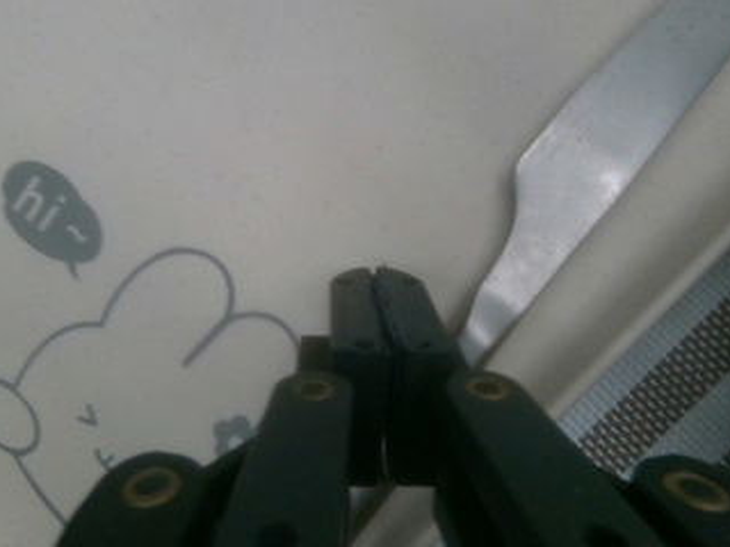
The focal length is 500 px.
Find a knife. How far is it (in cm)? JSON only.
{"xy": [596, 144], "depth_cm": 11.1}
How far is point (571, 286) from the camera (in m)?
0.111
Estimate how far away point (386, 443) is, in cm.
7.7
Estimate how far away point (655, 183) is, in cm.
11.0
